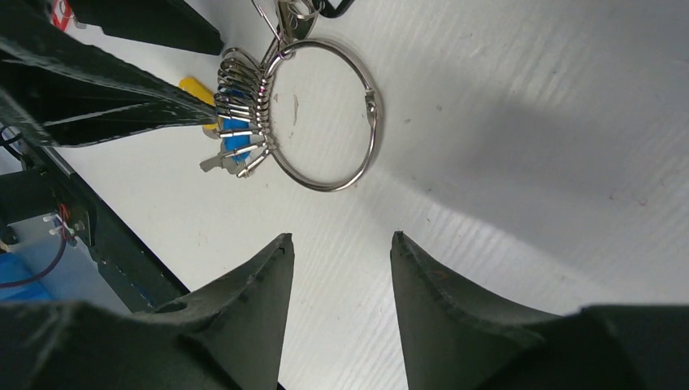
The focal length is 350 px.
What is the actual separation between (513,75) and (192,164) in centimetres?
24.0

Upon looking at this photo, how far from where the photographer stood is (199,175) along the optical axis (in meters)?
0.28

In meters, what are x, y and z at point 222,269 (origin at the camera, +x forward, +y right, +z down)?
(0.305, -0.107, 0.062)

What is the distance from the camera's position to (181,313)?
66 mm

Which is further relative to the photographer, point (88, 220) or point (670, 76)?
point (88, 220)

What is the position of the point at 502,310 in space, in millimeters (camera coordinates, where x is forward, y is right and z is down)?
(69, 31, 22)

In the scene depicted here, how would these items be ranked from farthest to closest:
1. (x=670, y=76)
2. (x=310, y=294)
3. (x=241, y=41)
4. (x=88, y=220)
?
1. (x=88, y=220)
2. (x=310, y=294)
3. (x=241, y=41)
4. (x=670, y=76)

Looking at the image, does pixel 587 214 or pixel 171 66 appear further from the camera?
pixel 171 66

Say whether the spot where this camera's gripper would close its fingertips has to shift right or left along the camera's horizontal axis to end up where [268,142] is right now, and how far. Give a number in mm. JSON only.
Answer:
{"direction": "left", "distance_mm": 48}

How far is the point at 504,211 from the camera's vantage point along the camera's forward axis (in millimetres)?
156

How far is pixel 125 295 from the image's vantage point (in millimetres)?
462

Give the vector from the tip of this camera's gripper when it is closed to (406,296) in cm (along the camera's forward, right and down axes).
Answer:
(-3.8, 2.1, 1.3)

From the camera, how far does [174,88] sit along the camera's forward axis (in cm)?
17.6

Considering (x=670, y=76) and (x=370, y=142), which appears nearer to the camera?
(x=670, y=76)

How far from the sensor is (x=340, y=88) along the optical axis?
0.606ft

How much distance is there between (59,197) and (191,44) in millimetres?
395

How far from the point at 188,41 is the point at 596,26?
0.678 ft

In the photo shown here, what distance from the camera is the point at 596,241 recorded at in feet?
0.46

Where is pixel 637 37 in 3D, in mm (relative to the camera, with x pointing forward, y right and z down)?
(115, 97, -53)

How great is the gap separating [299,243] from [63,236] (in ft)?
1.59

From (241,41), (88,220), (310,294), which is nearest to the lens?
(241,41)

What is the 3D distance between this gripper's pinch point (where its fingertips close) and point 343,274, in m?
0.08

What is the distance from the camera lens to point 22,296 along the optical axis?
69.5 centimetres

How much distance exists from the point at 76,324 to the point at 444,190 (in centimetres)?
15.6

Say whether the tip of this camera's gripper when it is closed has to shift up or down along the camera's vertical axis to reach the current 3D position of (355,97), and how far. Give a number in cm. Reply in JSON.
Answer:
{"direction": "up", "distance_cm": 7.0}

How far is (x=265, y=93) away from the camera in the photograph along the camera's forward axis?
0.697ft
